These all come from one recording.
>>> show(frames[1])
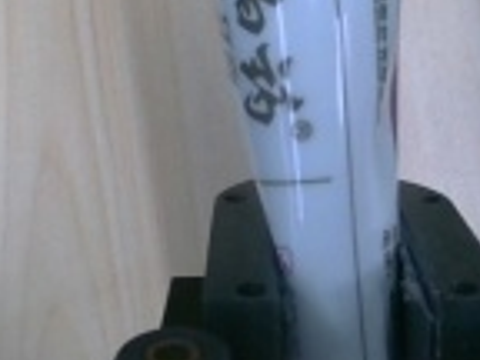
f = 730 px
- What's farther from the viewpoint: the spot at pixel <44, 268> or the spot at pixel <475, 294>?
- It's the spot at pixel <44, 268>.
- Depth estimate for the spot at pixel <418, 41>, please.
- Depth: 18.8 cm.
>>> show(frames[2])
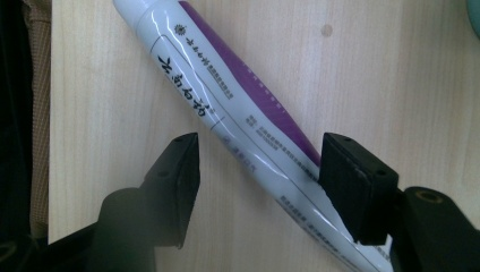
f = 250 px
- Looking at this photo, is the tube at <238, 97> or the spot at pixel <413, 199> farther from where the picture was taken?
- The tube at <238, 97> is the farther one.
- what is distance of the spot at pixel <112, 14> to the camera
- 13.3 cm from the camera.
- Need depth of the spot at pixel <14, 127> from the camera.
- It's roughly 18.7 cm from the lens.
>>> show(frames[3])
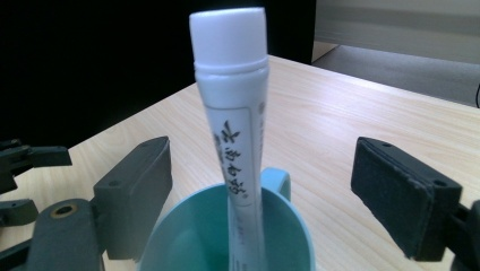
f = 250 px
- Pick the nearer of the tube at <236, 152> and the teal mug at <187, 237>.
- Should be the tube.
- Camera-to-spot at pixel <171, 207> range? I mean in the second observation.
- About 6.8 cm from the camera.
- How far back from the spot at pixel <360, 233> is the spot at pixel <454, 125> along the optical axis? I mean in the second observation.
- Looks like 6.1 cm.
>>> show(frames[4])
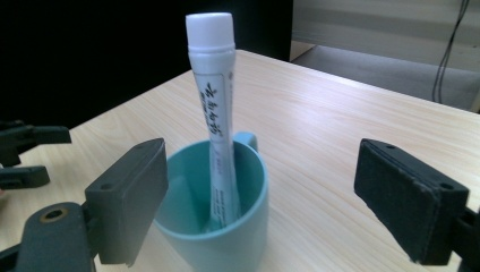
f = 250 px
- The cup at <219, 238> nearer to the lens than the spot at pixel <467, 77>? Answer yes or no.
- Yes.
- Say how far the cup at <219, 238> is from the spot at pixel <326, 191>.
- Just about 16.3 cm.
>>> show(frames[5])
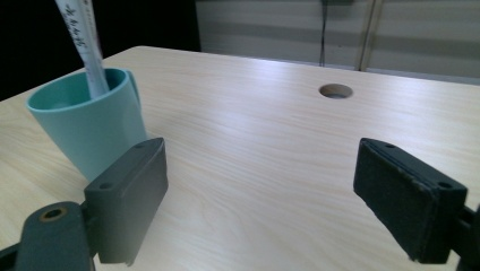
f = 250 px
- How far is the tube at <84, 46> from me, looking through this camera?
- 21.3 cm or so.
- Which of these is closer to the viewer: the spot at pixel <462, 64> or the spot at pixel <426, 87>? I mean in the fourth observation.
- the spot at pixel <462, 64>
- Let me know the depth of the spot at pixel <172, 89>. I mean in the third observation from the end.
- Approximately 80.8 cm.
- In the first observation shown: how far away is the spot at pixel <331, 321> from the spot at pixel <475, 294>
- Roughly 1.6 cm in a straight line.
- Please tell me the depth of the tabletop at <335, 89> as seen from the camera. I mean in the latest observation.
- 37.6 cm, roughly.
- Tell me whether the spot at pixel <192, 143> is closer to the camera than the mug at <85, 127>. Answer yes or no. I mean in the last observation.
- No.
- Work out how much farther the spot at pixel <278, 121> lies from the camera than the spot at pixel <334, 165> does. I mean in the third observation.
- Roughly 8.1 cm.
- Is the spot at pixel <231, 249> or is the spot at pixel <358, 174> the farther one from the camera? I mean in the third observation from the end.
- It would be the spot at pixel <231, 249>.
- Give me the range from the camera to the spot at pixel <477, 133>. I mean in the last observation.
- Around 27.3 cm.
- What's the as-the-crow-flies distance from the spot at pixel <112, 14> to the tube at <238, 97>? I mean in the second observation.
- 8.6 cm
